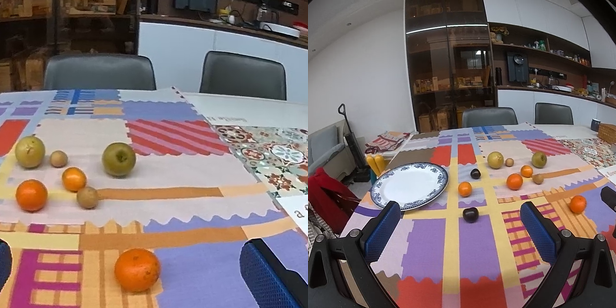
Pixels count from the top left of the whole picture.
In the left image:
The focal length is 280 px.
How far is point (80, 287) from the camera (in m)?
0.23
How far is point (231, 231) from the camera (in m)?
0.30
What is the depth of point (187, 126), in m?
0.60
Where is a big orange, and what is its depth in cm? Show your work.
Position in the image: (136, 270)
Opposite edges: (113, 273), (160, 268)
Size in the image = √((160 - 113)² + (273 - 268)²) = 47 px
Real size ≈ 4.0 cm
Depth = focal length × real size / size in the image = 280 × 4.0 / 47 = 23.8 cm
